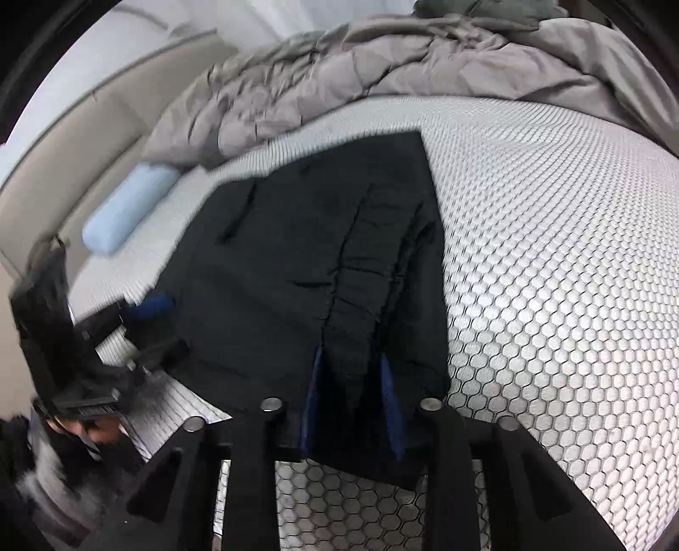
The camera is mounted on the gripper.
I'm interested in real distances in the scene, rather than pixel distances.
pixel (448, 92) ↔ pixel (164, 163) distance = 97.5 centimetres.
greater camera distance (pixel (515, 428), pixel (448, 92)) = Pixel (448, 92).
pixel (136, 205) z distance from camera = 63.8 centimetres.
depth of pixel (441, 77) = 38.3 centimetres.
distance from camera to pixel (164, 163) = 72.6 centimetres.
